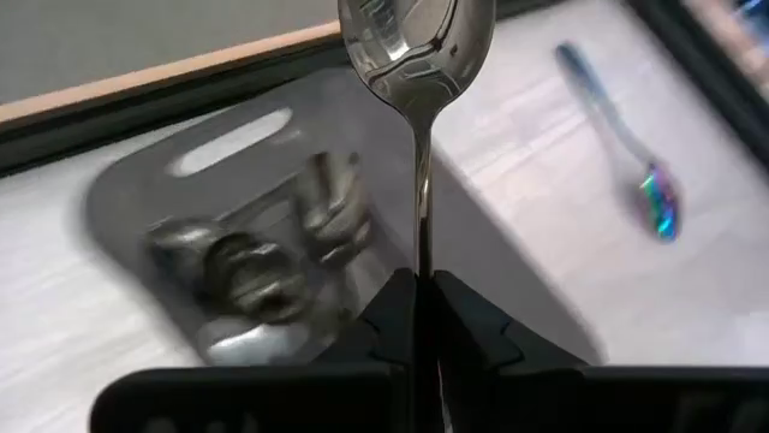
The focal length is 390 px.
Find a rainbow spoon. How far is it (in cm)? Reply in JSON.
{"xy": [661, 208], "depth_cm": 32.0}
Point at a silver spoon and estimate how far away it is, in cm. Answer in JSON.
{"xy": [417, 41], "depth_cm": 9.5}
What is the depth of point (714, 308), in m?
0.305
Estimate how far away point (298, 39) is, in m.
0.249
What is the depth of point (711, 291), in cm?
31.0
